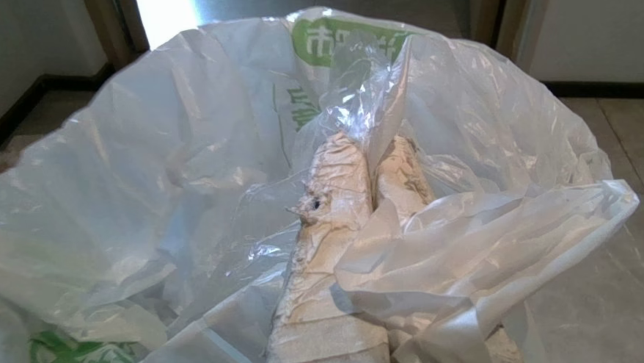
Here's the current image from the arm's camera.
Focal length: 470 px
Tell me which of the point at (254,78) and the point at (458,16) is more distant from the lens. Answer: The point at (458,16)
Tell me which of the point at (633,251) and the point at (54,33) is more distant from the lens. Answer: The point at (54,33)
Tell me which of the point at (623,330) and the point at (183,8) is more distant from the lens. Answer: The point at (183,8)
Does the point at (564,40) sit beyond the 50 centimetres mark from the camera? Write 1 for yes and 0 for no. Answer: 1
